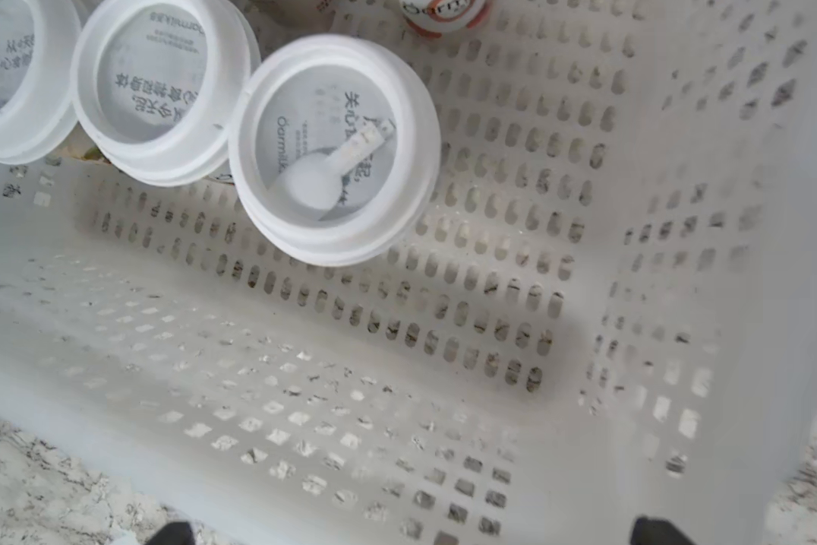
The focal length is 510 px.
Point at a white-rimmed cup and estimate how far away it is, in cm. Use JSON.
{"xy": [330, 83], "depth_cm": 16.9}
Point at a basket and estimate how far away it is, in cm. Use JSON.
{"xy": [426, 419], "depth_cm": 20.4}
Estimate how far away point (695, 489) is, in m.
0.12
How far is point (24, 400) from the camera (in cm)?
15.9
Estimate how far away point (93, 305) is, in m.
0.22
